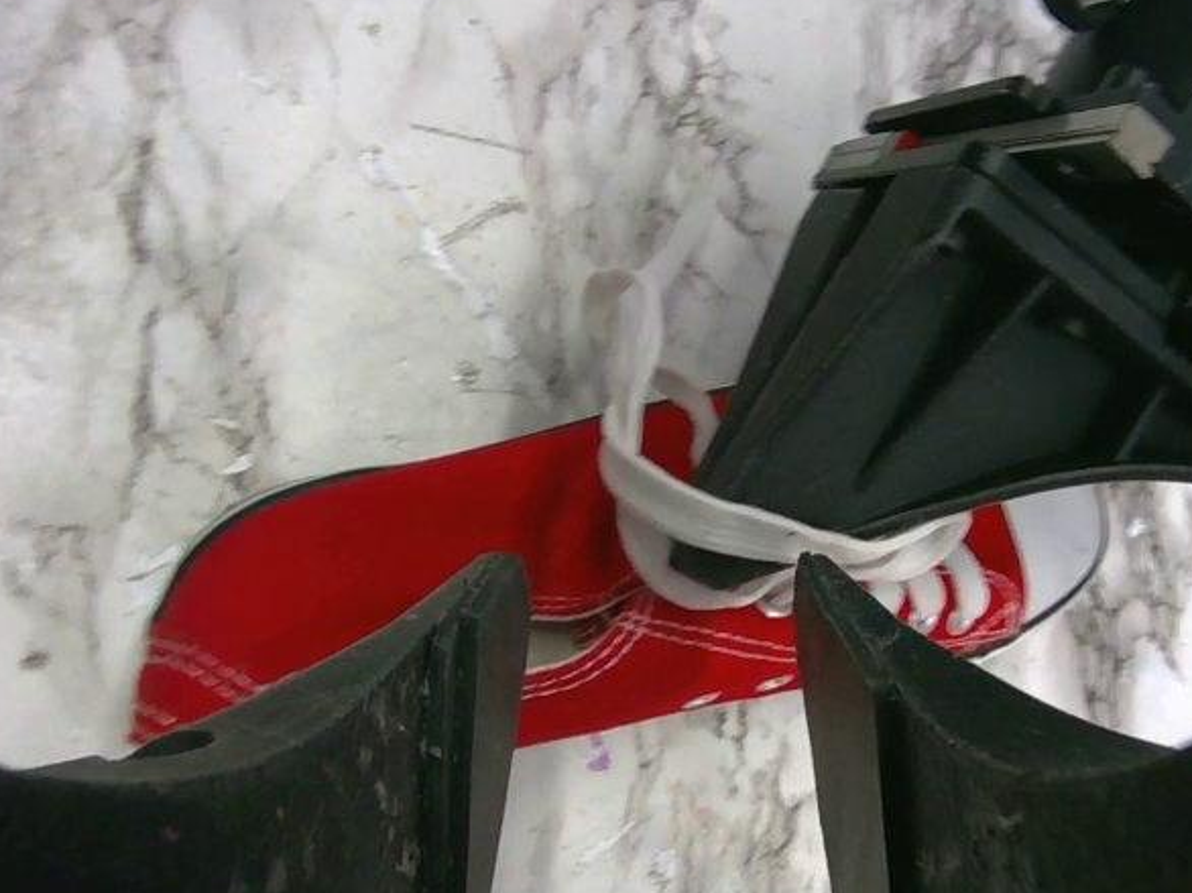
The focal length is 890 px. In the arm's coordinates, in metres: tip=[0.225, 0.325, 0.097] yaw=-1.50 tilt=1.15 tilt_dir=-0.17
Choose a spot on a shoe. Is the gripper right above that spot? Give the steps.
Shoe: at (320, 558)
Spot straight below the gripper: (582, 587)
Gap right in the image ≈ -0.049 m
Gap up in the image ≈ 0.004 m
Image right, in the arm's axes = (cos(yaw), sin(yaw)) = (cos(-1.50), sin(-1.50)) = (0.071, -0.997)
Image up, in the arm's axes = (-sin(yaw), cos(yaw)) = (0.997, 0.071)
Move = gap right × image right + gap up × image up = -0.049 × (0.071, -0.997) + 0.004 × (0.997, 0.071) = (0.001, 0.049) m
Goal = tip + move = (0.225, 0.325) + (0.001, 0.049) = (0.226, 0.374) m
Distance to move = √(0.001² + 0.049²) = 0.049 m
Lined up (within 0.02 m)? 0.049 ≥ 0.02, so no
